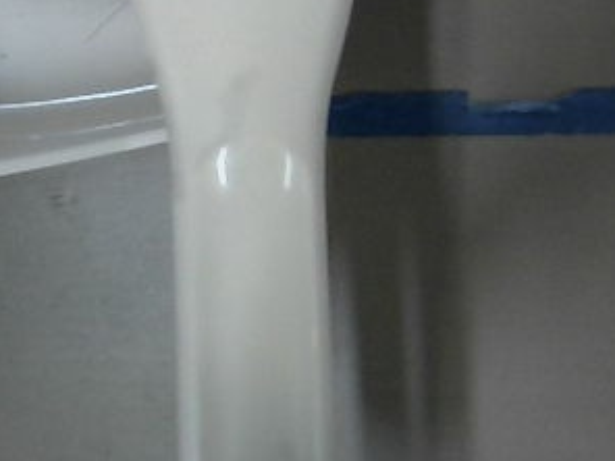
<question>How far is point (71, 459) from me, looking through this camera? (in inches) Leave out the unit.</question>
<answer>9.6</answer>
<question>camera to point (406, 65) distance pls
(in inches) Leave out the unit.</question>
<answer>8.5</answer>
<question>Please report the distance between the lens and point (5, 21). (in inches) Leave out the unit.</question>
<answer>8.4</answer>
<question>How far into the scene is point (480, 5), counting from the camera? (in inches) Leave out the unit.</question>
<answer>8.4</answer>
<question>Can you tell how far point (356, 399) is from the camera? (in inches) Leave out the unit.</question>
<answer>9.2</answer>
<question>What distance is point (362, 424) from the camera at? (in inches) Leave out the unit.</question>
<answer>9.3</answer>
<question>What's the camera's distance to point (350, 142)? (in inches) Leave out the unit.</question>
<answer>8.7</answer>
